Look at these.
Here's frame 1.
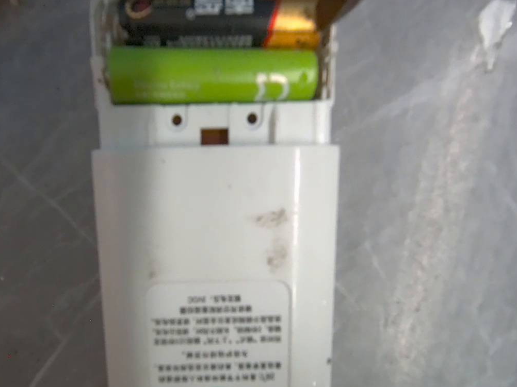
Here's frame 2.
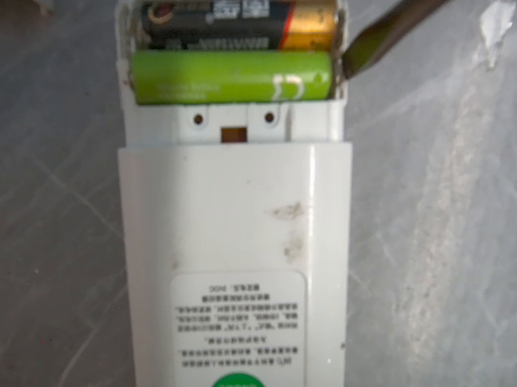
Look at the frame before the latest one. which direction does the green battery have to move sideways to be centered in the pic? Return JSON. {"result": "right"}
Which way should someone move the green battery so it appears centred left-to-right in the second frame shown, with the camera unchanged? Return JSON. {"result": "right"}
